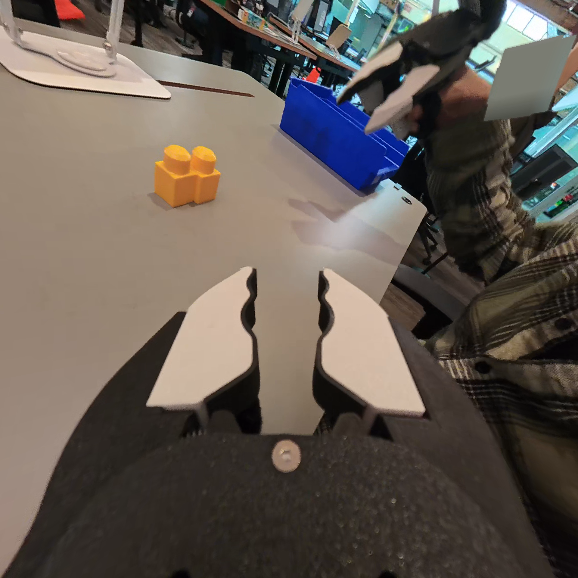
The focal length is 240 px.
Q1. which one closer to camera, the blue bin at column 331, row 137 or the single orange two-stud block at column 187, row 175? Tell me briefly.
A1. The closer one is the single orange two-stud block.

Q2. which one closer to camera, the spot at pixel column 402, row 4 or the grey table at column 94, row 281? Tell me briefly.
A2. The closer one is the grey table at column 94, row 281.

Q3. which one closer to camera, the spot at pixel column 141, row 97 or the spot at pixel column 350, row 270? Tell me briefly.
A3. The closer one is the spot at pixel column 350, row 270.

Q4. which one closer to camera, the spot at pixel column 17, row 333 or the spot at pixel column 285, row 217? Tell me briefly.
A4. The closer one is the spot at pixel column 17, row 333.

